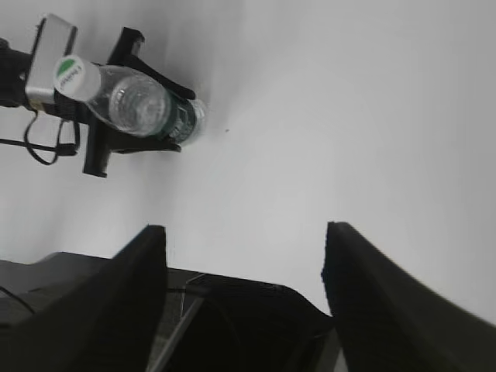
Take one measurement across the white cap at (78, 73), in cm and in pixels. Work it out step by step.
Real size: about 3.2 cm
Endpoints: (68, 96), (85, 60)
Apparent size = sqrt((85 - 68)^2 + (96 - 60)^2) = 40 px
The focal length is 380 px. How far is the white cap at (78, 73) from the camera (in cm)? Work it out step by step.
Depth = focal length * real size / apparent size = 380 * 3.2 / 40 = 30.4 cm
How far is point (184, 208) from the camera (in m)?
0.453
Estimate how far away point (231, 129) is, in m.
0.433
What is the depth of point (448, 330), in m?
0.066
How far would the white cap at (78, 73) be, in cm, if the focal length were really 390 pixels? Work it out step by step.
Depth = focal length * real size / apparent size = 390 * 3.2 / 40 = 31.2 cm
